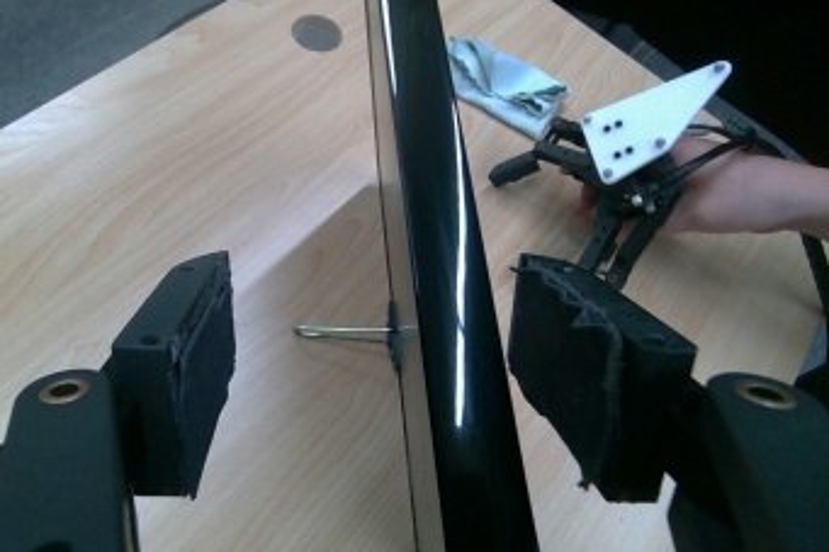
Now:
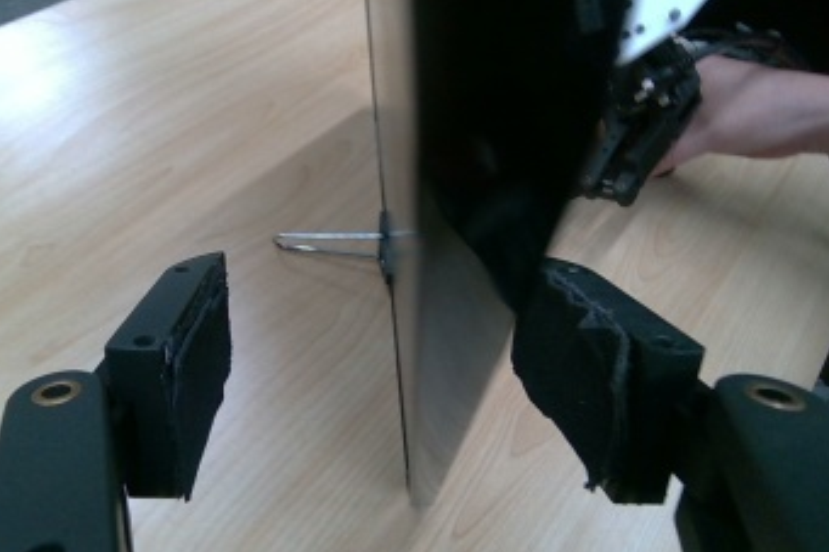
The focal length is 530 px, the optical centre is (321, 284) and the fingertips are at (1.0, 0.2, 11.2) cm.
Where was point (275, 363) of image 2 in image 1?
[300, 446]
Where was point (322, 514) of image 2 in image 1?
out of view
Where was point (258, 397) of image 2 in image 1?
[287, 479]
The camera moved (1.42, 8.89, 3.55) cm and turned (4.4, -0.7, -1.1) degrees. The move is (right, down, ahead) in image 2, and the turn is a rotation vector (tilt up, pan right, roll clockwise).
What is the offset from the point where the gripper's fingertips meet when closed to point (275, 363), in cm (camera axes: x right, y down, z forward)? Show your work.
In image 1: (300, 446)
Lens distortion: small
Corrected for the turn = (300, 446) rotated by (-4.4, 0.7, 1.1) degrees = (302, 491)
Shift in y = 491 − 363 = 128 px
Pixels from centre = 491 − 284 = 207 px
Depth = (focal length × move down − pixels from centre × move ahead) ÷ shift = (530 × 8.89 − 207 × 3.55) ÷ 128 = (4711.7 − 734.85) ÷ 128 = 3976.85 ÷ 128 = 31.1 cm
Right of the camera = (x − centre x) × depth ÷ focal length = (275 − 321) × 31.1 ÷ 530 = -2.7 cm
Down from the camera = (y − centre y) × depth ÷ focal length = (363 − 284) × 31.1 ÷ 530 = 4.6 cm
Offset = (right, down, depth) − fingertips = (-2.7, 4.6, 31.1) − (1.0, 0.2, 11.2) = (-3.7, 4.4, 19.9) cm
Between the fingers? no
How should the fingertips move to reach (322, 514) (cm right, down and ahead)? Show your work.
In image 1: out of view, so can't triangulate
Depth by eye ≈ 27.3 cm
Right of the camera = (x − centre x) × depth ÷ focal length = (322 − 321) × 27.3 ÷ 530 = 0.1 cm
Down from the camera = (y − centre y) × depth ÷ focal length = (514 − 284) × 27.3 ÷ 530 = 11.8 cm
Offset = (right, down, depth) − fingertips = (0.1, 11.8, 27.3) − (1.0, 0.2, 11.2) = (-0.9, 11.6, 16.1) cm
Between the fingers? no
